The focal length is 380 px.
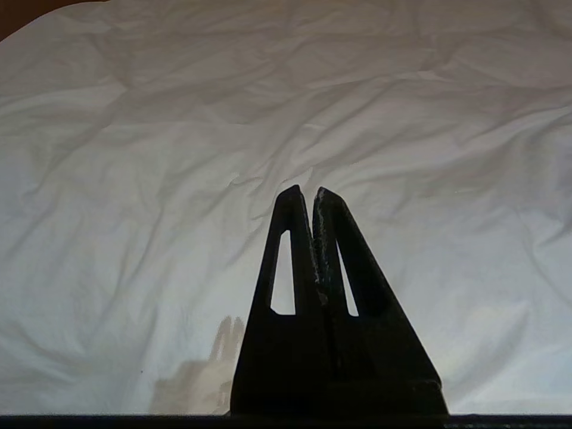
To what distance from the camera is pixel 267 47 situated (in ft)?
2.39

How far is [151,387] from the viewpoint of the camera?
40.6 centimetres

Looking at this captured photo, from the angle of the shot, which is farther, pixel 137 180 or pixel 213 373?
pixel 137 180

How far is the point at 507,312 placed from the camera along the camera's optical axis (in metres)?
0.36

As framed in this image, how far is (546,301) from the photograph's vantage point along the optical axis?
0.37 m

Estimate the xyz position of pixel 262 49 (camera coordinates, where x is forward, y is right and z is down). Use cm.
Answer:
(72.1, -4.5, -30.7)

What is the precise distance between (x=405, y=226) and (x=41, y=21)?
825 mm

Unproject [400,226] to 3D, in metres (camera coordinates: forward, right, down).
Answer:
(0.403, 0.118, 0.012)

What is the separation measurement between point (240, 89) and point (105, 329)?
377mm

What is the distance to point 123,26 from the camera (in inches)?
32.69

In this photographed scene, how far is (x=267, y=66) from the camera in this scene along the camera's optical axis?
0.67 metres

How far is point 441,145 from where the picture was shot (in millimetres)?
482

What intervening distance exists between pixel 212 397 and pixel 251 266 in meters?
0.15

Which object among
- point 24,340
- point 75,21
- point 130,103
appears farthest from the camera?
point 75,21

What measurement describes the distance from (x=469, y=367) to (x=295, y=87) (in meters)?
0.46

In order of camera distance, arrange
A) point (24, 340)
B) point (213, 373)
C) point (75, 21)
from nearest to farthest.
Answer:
point (213, 373), point (24, 340), point (75, 21)

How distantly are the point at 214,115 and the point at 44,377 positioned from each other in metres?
0.38

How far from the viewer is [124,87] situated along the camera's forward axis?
0.59 m

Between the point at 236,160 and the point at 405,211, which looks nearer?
the point at 405,211

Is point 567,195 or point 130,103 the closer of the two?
point 567,195

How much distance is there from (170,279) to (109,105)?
1.007ft

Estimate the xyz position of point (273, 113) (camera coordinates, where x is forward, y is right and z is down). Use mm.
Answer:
(531, -18, -138)

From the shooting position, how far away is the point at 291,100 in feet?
1.87
